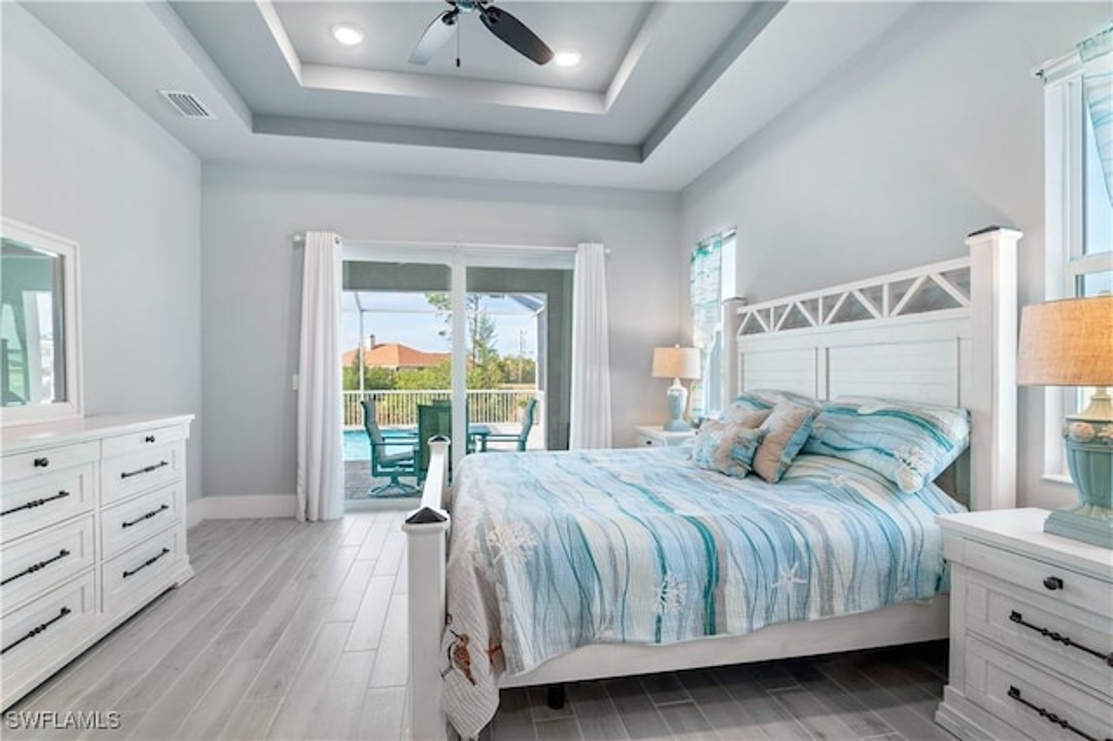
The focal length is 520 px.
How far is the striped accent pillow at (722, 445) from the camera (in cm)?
257.8
